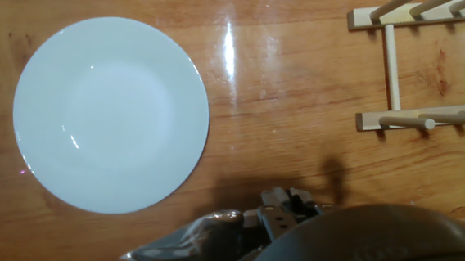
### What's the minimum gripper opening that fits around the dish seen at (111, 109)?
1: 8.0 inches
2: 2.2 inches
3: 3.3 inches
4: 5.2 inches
1

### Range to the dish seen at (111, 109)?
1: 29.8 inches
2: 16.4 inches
2

